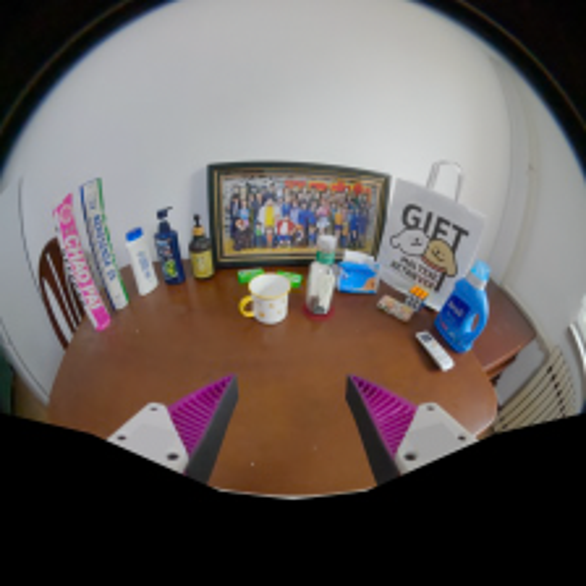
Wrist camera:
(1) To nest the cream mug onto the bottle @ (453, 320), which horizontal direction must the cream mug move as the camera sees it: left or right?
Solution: right
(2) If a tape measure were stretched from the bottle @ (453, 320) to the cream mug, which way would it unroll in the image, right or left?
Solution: left
